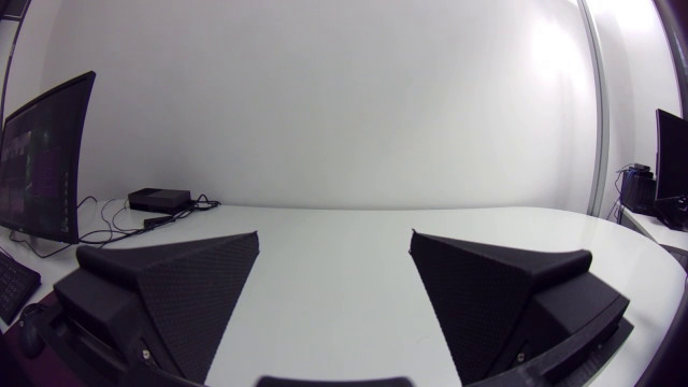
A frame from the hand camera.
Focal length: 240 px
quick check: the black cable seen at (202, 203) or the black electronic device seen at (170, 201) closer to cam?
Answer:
The black electronic device
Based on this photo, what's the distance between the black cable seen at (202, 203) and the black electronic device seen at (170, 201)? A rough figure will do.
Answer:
0.13 m
